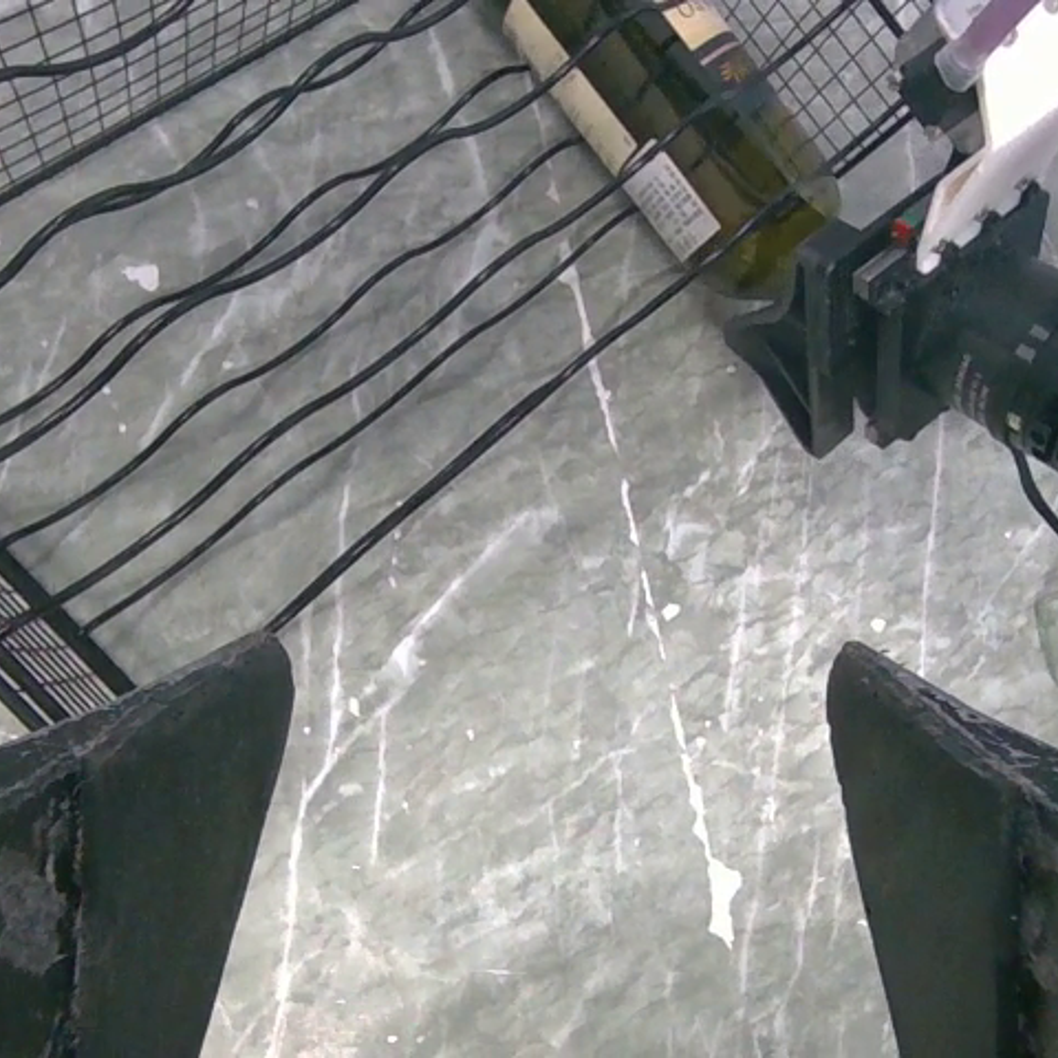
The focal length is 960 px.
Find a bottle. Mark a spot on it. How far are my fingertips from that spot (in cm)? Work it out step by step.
Where the fingertips would meet: pixel (555, 647), depth ≈ 14.9 cm
Bottle: pixel (743, 164), depth ≈ 38.7 cm
Ahead = object depth - fingertip depth = 38.7 - 14.9 = 23.8 cm
Right of the fingertips ≈ 6.7 cm
Down from the fingertips ≈ -16.9 cm
Total distance = sqrt(ahead^2 + right^2 + down^2) = sqrt(23.8^2 + 6.7^2 + (-16.9)^2) = 29.9 cm
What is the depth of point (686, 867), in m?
0.422
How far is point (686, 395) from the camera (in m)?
0.451
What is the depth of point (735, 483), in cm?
45.4
